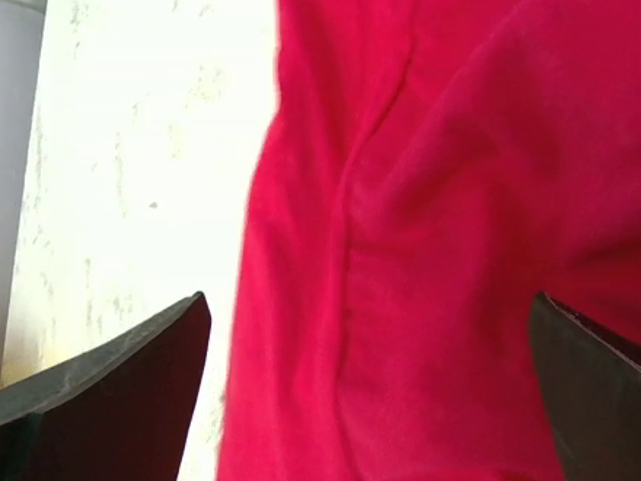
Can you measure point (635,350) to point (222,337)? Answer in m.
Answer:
About 0.226 metres.
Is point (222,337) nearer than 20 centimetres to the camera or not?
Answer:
No.
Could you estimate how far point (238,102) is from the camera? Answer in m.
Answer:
About 0.297 metres.
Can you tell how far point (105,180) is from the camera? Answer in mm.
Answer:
About 425 millimetres.
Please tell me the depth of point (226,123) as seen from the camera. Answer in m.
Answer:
About 0.305 metres.
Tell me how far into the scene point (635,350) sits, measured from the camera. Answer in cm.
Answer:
About 9.9 centimetres.
